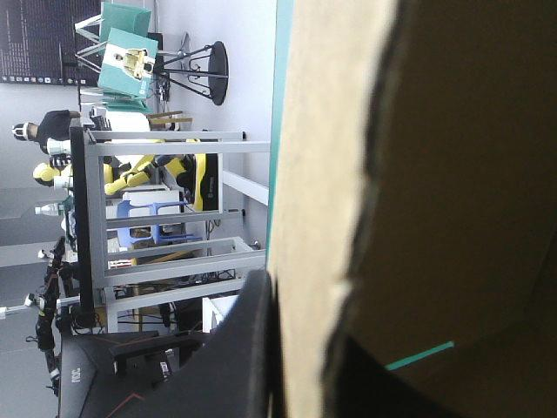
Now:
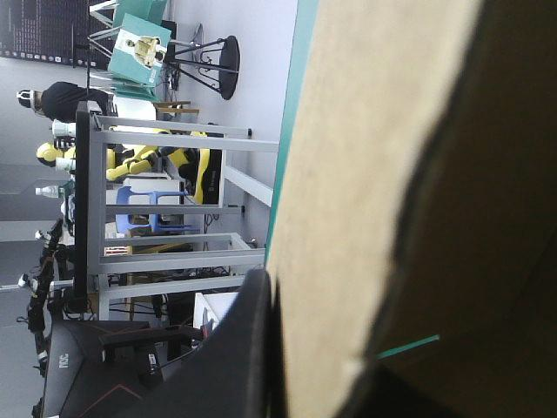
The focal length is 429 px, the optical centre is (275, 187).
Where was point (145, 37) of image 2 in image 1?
[133, 49]
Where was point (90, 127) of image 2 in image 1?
[85, 142]
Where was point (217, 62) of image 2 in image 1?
[205, 68]
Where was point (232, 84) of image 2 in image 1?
[223, 89]
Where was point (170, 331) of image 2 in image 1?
[179, 337]
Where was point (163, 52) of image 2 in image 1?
[151, 63]
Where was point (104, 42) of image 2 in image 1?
[91, 58]
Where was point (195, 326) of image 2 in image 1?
[205, 330]
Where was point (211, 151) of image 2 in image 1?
[207, 156]
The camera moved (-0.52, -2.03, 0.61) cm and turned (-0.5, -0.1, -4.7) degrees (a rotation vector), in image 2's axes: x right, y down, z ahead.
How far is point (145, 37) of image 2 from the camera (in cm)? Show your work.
In image 1: (133, 49)
Lens distortion: small
Corrected for the turn = (133, 49) rotated by (0.5, 0.1, 4.7) degrees = (145, 34)
Parallax in y = 34 − 37 = -3 px, too small to triangulate
Depth by eye ≈ 290.7 cm
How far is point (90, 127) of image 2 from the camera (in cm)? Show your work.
In image 1: (85, 142)
Lens distortion: small
Corrected for the turn = (85, 142) rotated by (0.5, 0.1, 4.7) degrees = (90, 123)
Parallax in y = 123 − 127 = -4 px, too small to triangulate
Depth by eye ≈ 164.7 cm
